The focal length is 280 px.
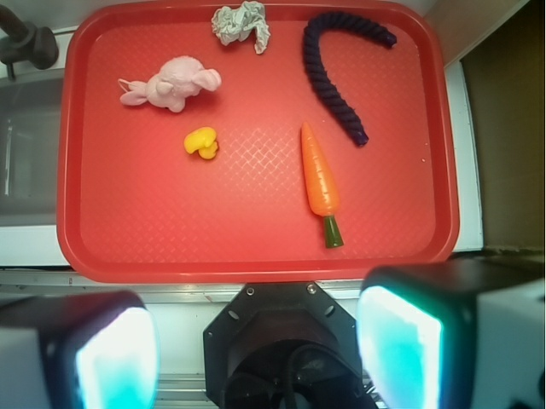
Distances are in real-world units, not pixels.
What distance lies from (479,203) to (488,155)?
5.4 centimetres

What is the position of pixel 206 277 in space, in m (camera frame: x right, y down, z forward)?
(-0.050, 0.066, 0.269)

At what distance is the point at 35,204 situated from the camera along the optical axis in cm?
28.7

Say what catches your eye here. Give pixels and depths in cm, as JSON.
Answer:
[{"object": "duck", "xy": [202, 143], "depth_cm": 26.0}]

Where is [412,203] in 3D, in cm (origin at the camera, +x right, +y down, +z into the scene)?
(16.1, -0.6, 29.0)

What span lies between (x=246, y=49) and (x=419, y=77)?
19.5 cm

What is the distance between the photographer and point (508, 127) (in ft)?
0.871

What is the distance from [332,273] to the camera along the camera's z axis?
0.893 ft

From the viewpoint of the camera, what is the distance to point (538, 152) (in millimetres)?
233

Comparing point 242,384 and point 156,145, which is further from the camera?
point 156,145

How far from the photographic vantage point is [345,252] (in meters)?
0.283

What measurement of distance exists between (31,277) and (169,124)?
21.9 cm

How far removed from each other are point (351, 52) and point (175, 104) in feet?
0.650

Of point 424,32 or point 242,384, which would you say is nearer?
point 242,384

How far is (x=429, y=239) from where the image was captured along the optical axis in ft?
0.946

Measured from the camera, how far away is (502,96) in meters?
0.269

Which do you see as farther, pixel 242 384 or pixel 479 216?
pixel 479 216

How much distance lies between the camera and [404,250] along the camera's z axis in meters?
0.286
